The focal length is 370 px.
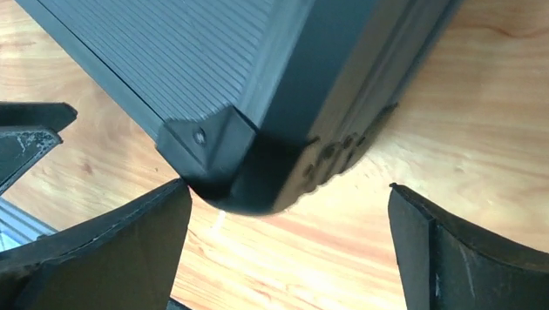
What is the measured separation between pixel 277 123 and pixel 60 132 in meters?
0.419

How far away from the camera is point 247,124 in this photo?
115 millimetres

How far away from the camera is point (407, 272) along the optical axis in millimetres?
119

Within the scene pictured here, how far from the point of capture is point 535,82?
14.4cm

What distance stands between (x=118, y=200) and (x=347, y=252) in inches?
10.58

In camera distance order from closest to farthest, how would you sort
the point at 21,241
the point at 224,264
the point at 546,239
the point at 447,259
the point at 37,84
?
the point at 447,259, the point at 546,239, the point at 224,264, the point at 37,84, the point at 21,241

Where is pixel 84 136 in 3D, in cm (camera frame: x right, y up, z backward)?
(-20.3, 2.0, -41.5)

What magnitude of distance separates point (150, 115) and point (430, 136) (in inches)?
5.05

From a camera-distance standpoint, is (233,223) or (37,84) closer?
(233,223)

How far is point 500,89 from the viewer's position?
0.153m

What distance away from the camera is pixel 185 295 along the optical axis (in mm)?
370

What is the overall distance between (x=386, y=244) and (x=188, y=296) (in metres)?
0.228

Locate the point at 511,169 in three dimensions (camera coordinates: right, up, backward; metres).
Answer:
(0.106, -0.007, -0.159)

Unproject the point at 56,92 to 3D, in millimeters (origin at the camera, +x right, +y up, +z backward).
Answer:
(-242, 70, -432)

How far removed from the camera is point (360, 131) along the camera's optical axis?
0.499 ft

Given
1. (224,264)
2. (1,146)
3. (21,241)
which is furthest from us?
(21,241)

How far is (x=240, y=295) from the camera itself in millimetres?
312

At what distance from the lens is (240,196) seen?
0.130 meters

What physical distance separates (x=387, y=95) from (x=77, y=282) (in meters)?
0.121

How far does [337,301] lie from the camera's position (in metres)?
0.247

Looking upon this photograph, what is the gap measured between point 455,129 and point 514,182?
1.37 inches

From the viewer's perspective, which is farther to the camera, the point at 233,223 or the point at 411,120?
the point at 233,223

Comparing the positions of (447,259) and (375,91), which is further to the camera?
(375,91)
